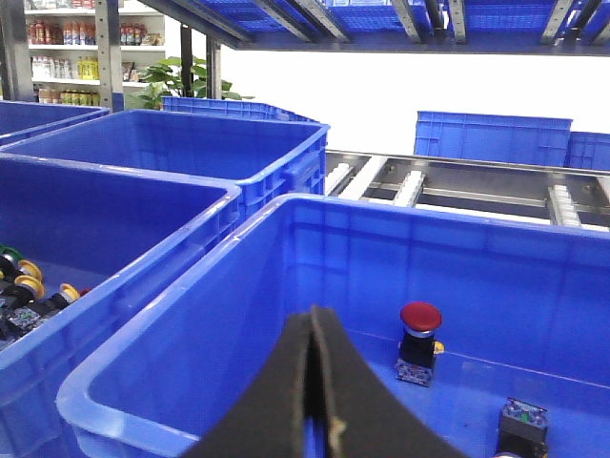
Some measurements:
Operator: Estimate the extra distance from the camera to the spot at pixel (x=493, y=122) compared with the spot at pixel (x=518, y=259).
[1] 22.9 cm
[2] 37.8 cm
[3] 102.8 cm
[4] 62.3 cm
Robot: [4] 62.3 cm
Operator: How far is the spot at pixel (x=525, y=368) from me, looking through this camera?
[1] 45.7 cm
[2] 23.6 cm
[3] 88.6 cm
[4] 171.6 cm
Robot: [1] 45.7 cm
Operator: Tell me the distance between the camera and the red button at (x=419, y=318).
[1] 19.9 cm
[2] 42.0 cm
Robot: [2] 42.0 cm
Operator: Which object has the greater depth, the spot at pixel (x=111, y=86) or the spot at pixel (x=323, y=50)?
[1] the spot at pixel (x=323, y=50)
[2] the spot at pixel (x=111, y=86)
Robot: [1] the spot at pixel (x=323, y=50)
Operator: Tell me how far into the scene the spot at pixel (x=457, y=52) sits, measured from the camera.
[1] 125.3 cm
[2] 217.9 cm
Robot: [1] 125.3 cm
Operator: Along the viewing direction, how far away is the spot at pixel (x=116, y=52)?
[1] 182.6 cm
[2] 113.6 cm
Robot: [2] 113.6 cm
